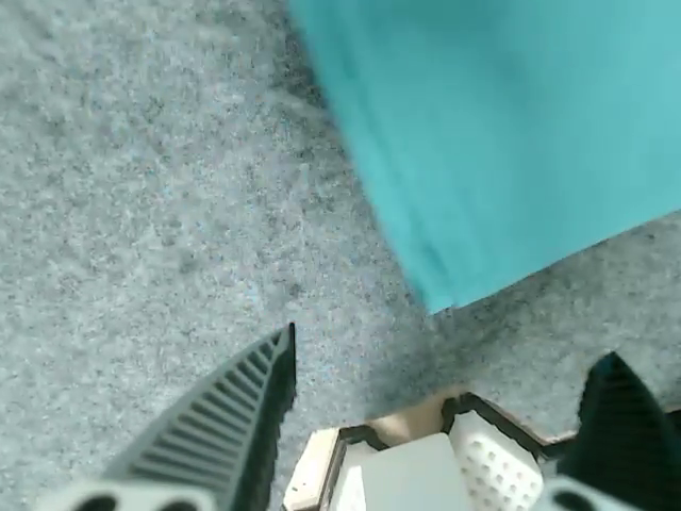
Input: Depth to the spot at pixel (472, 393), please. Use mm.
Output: The camera is 229 millimetres from the spot at pixel (472, 393).
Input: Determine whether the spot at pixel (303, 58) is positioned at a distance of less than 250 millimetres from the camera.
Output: Yes
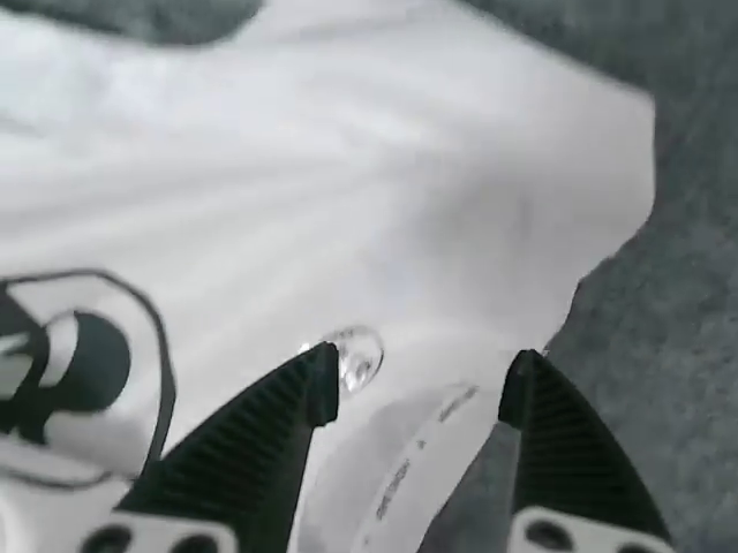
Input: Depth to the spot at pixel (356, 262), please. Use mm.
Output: The camera is 182 millimetres from the spot at pixel (356, 262).
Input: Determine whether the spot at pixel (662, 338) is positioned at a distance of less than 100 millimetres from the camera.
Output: No
